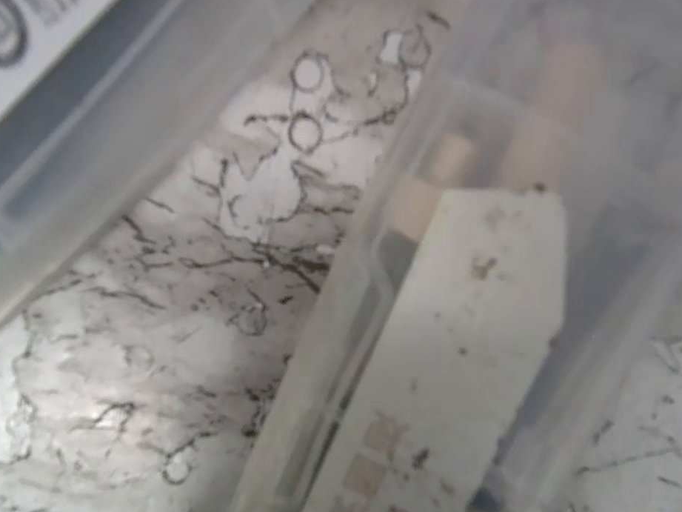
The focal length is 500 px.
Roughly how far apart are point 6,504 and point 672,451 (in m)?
0.122

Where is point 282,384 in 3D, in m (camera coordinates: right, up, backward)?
(-0.010, -0.021, -0.083)

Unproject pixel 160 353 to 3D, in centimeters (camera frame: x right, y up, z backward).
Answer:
(-3.1, -1.6, -8.3)

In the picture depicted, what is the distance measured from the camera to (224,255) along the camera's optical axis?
3.20 inches

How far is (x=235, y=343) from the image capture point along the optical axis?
0.273 ft

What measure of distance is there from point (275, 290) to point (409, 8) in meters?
0.045

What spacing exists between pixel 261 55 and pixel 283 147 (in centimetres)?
1.3

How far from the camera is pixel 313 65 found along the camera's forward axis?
7.9cm

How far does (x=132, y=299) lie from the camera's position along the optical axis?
0.081 metres

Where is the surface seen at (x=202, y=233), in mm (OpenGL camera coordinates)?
(-23, 3, -81)

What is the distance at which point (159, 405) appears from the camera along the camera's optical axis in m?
0.084

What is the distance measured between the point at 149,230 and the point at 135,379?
2.4 cm

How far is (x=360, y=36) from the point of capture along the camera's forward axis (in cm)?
7.8

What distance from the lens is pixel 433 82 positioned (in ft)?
0.261

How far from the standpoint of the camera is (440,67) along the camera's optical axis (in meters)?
0.079

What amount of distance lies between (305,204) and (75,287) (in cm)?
4.0

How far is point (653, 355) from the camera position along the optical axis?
0.284 feet
